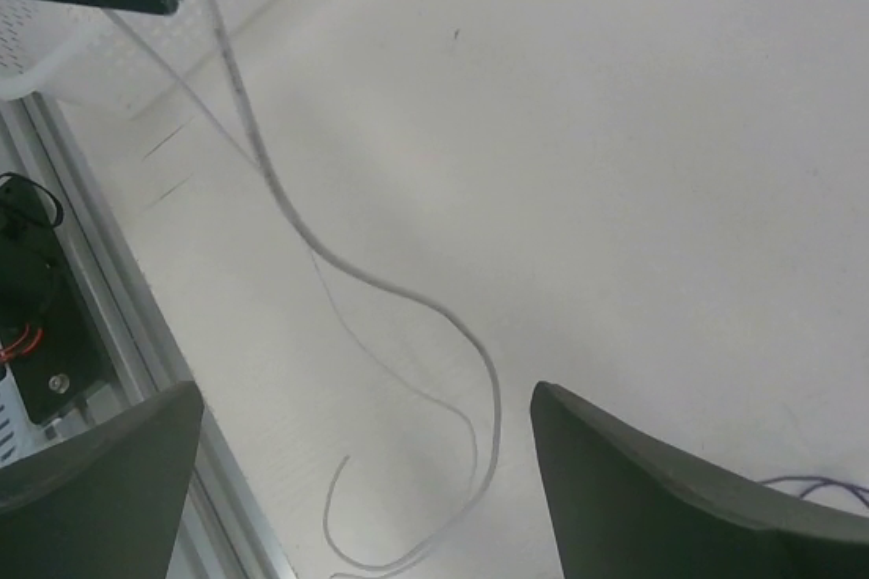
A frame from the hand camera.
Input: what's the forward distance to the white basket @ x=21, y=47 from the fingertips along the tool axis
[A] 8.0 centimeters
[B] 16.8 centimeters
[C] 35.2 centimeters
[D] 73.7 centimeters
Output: [C]
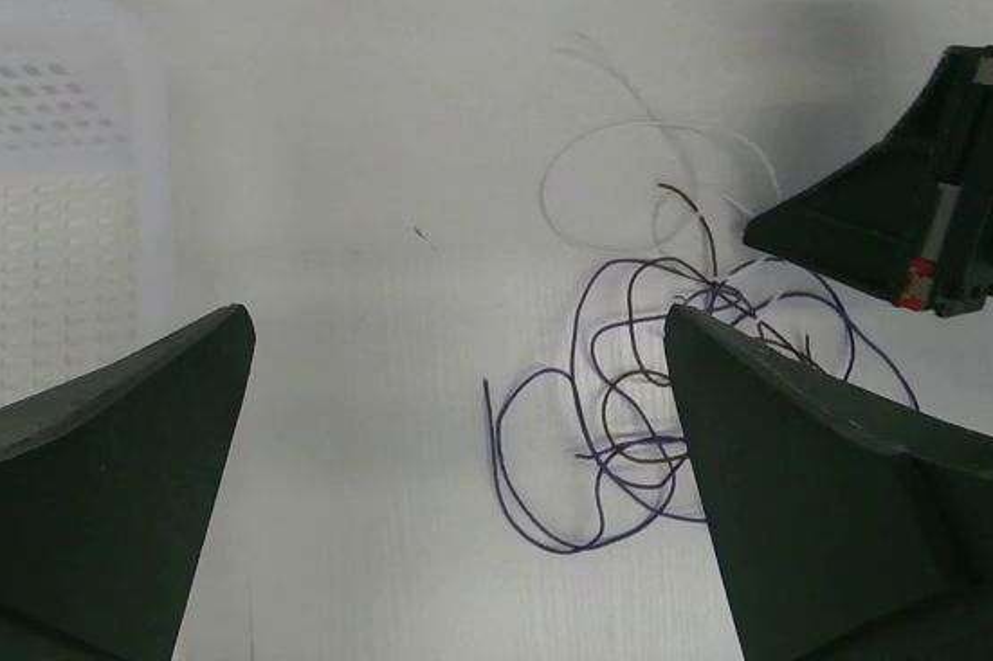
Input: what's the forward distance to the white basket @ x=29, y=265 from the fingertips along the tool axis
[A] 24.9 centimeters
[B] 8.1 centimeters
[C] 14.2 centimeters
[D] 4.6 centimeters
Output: [C]
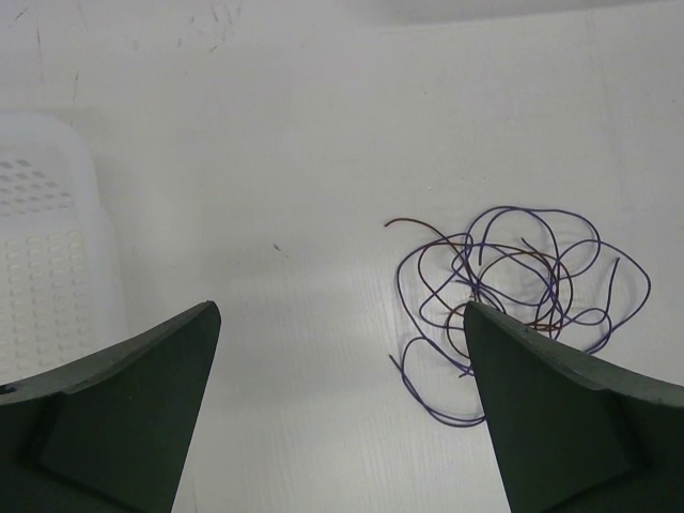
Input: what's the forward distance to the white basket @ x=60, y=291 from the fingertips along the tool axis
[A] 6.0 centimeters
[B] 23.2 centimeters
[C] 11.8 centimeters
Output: [C]
